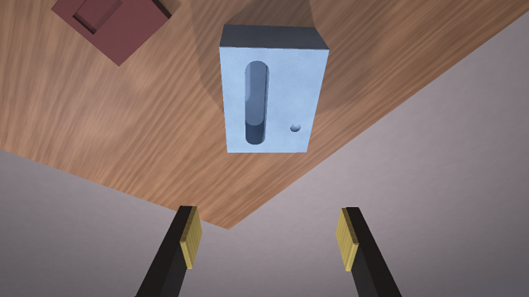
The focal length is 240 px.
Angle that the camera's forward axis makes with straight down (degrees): 43
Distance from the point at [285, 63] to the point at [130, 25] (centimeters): 17
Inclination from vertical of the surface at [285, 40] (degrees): 0
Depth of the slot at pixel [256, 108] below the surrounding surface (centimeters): 4
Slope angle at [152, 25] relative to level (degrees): 0
